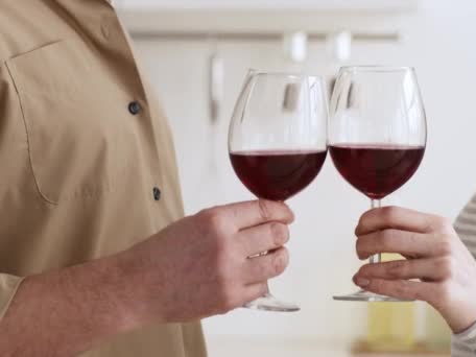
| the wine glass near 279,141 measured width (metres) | 0.08 |
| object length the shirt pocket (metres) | 0.15 |
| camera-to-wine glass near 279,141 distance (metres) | 1.20 |
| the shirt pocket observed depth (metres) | 1.37 |
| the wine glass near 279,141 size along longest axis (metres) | 0.20 |
